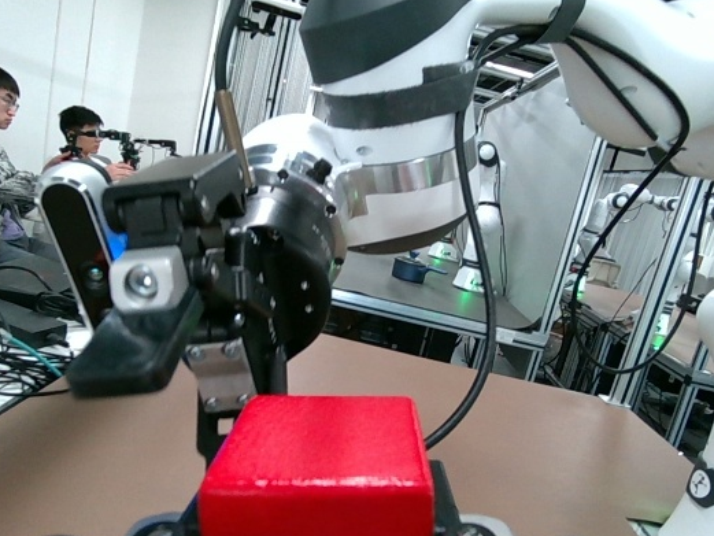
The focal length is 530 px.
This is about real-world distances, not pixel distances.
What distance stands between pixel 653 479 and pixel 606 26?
92.9 centimetres

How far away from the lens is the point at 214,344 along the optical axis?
0.849 feet

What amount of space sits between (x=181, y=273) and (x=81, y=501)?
518 millimetres

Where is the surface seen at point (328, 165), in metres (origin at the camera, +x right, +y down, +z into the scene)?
(-0.018, -0.063, 0.330)

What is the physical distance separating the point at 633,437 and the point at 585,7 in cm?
110.2

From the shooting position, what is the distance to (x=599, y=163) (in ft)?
6.867

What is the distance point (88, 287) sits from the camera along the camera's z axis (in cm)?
27.5

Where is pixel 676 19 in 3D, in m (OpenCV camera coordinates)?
(0.223, -0.173, 0.372)

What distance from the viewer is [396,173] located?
0.340 metres

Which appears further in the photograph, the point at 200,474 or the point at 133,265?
the point at 200,474

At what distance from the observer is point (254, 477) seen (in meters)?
0.116

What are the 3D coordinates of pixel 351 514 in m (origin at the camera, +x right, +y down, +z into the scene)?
(-0.001, 0.054, 0.113)

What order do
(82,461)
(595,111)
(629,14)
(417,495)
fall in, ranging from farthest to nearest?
1. (82,461)
2. (595,111)
3. (629,14)
4. (417,495)

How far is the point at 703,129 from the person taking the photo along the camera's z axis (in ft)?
1.458

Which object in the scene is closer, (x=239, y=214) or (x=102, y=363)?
(x=102, y=363)

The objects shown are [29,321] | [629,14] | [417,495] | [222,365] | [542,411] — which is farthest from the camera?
[542,411]

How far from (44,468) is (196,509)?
0.633 metres

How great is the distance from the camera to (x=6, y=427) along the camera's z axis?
2.268 feet

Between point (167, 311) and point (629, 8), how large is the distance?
35.6 centimetres

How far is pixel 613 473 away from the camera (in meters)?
0.971

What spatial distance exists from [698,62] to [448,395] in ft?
2.986

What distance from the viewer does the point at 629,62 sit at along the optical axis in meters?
0.369
